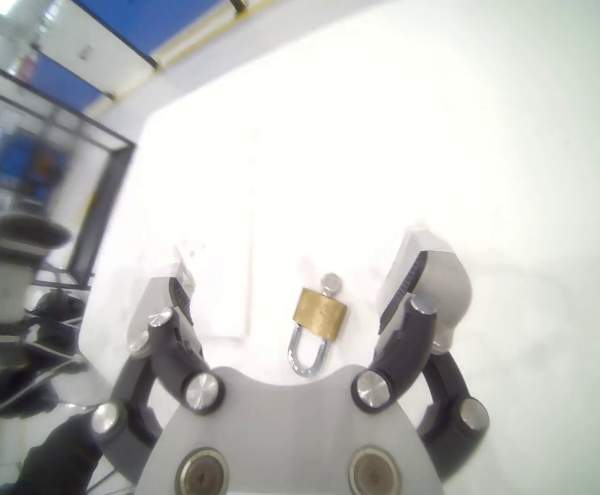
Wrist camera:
<question>Estimate the distance between the camera and point [430, 134].</question>
<answer>roughly 20.4 cm</answer>
<question>What's the depth of the padlock located at [320, 316] in this frame?</question>
<answer>roughly 20.1 cm</answer>
<question>From this vantage point, how far off is point [326, 183]?</question>
<answer>roughly 24.9 cm</answer>
<question>Figure out the depth difference between point [162, 82] and the closer point [433, 217]</question>
<answer>roughly 221.4 cm</answer>
